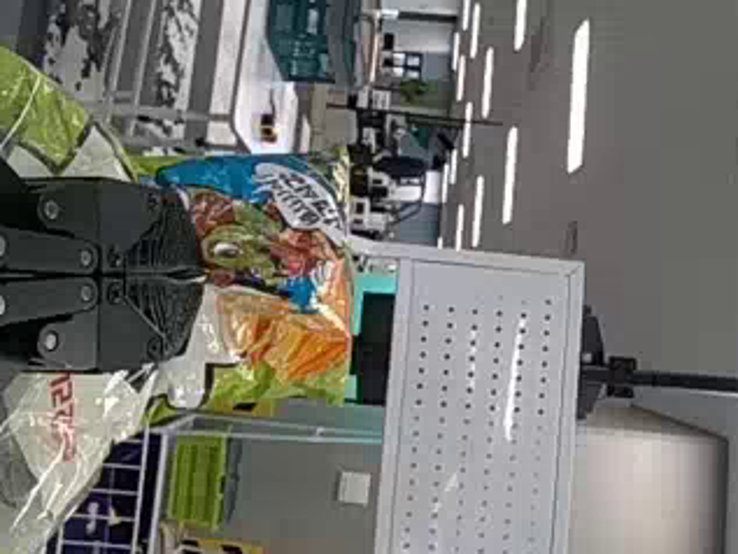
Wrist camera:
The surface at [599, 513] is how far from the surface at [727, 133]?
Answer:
The actual distance between the surface at [727, 133] and the surface at [599, 513] is close to 189 cm.
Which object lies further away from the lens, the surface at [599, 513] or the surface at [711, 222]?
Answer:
From the camera's viewpoint, the farther of the surface at [599, 513] and the surface at [711, 222] is the surface at [711, 222].
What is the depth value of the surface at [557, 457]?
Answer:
The surface at [557, 457] is at a depth of 51 cm.
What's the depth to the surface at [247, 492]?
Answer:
The surface at [247, 492] lies at roughly 213 cm from the camera.
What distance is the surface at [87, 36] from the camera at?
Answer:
The depth of the surface at [87, 36] is 194 cm.
